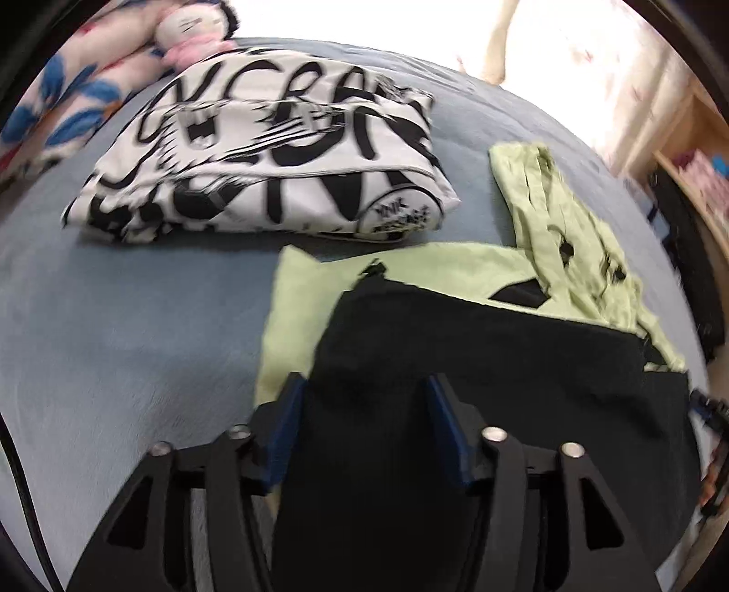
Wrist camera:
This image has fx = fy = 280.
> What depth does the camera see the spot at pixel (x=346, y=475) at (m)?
Approximately 0.10 m.
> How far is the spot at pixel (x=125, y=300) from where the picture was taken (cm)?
Depth: 12 cm.
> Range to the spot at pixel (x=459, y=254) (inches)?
7 in.
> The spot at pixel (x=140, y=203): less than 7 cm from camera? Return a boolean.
false
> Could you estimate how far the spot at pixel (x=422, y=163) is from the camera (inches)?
Roughly 6 in from the viewpoint.
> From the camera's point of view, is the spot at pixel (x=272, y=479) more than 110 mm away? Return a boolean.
false
